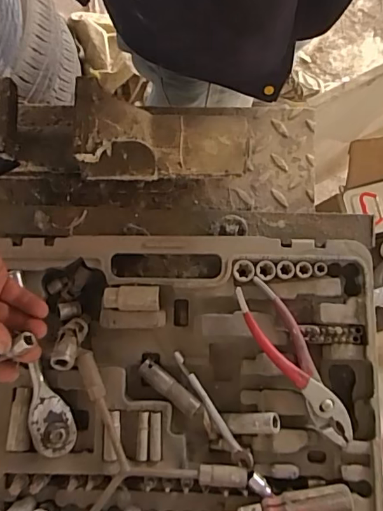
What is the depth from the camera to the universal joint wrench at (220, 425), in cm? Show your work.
Edge pixels: (180, 352), (264, 497)
True size across the line of sight ≈ 18.2 cm
Size in the image = √((264 - 180)² + (497 - 352)²) = 168 px
Focal length ≈ 470 px
Depth = focal length · true size / size in the image = 470 · 18.2 / 168 = 50.9 cm
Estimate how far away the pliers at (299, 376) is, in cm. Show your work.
Edge pixels: (240, 287), (340, 446)
True size across the line of sight ≈ 20.1 cm
Size in the image = √((340 - 240)² + (446 - 287)²) = 188 px
Depth = focal length · true size / size in the image = 470 · 20.1 / 188 = 50.2 cm
